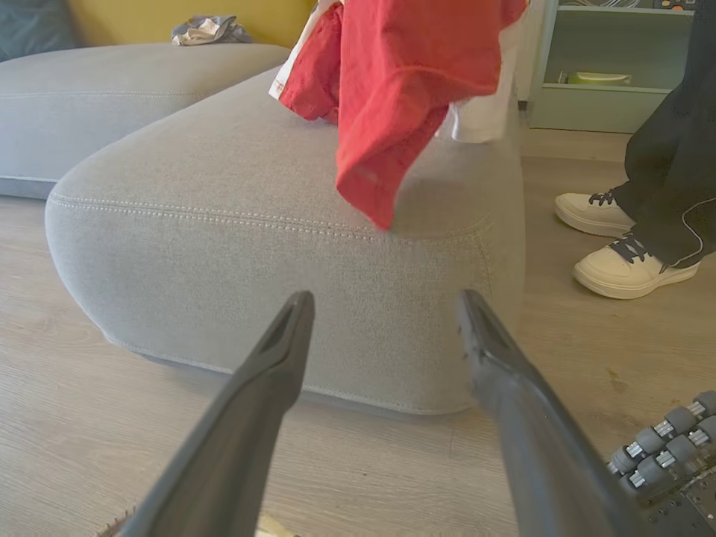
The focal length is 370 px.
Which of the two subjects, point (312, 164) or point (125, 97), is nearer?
point (312, 164)

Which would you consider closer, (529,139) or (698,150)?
(698,150)

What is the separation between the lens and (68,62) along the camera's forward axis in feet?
3.360

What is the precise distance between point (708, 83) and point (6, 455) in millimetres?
1175

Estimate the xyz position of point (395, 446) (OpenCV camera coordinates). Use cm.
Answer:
(5.2, 24.4, 50.4)

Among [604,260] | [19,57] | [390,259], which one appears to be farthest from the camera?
[19,57]

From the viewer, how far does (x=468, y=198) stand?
33.3 centimetres

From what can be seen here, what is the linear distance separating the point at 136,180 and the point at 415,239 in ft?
0.999

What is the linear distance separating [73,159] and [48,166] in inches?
4.19

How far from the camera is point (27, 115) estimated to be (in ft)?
2.951

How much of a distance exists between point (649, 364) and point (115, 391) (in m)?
0.878

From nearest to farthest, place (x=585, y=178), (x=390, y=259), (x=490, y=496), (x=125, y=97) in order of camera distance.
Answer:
(x=390, y=259) < (x=490, y=496) < (x=125, y=97) < (x=585, y=178)

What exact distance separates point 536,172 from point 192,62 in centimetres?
100.6

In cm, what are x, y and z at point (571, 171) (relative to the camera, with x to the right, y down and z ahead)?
(68.1, -30.9, 109.6)

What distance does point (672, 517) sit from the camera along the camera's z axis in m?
0.290

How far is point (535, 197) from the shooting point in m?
0.996

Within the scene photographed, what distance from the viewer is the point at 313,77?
1.285ft

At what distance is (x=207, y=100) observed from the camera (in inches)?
22.80

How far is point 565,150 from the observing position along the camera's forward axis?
4.016 ft

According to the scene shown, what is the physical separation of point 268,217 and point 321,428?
33.8 cm

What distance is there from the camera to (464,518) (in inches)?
16.82

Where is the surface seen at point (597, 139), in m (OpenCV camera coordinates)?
(0.910, -0.496, 1.289)

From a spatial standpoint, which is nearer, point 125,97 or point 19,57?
point 125,97
